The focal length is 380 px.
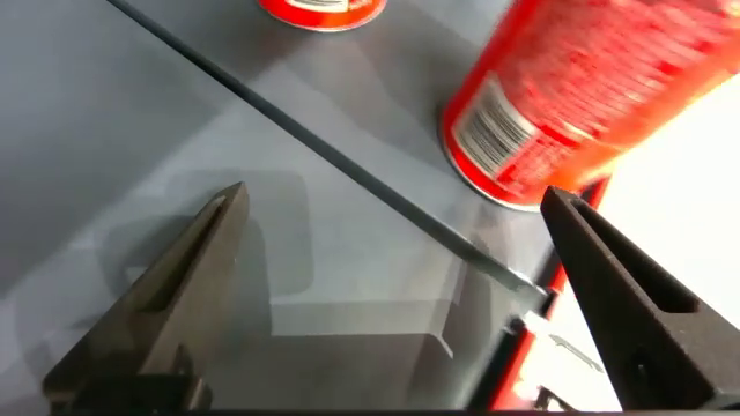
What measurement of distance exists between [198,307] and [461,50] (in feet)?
0.521

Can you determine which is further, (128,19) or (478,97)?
(128,19)

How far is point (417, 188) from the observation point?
5.85 inches

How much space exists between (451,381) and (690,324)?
0.226 feet

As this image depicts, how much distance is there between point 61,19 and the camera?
156mm

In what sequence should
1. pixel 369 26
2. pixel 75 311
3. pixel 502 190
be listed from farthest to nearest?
pixel 369 26 > pixel 502 190 > pixel 75 311

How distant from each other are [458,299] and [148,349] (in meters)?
0.097

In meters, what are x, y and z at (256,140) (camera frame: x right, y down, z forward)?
(-0.044, -0.029, 0.147)

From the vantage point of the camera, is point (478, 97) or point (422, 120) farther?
point (422, 120)

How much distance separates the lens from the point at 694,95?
90 mm

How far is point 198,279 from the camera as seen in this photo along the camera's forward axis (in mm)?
88

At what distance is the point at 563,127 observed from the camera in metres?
0.109

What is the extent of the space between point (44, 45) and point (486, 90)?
0.171 metres

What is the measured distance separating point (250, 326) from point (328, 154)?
70 millimetres

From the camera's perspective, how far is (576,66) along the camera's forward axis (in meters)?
0.095

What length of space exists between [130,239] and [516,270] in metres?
0.136

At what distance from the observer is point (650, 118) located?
98mm

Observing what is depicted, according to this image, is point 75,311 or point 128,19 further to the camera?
point 128,19

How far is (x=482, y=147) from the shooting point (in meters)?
0.136

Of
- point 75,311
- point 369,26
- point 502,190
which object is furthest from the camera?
point 369,26

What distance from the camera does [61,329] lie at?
4.51 inches

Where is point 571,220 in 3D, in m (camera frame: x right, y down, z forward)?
(0.056, 0.001, 0.106)

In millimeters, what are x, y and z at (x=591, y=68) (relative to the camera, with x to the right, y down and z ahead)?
(54, -36, 92)
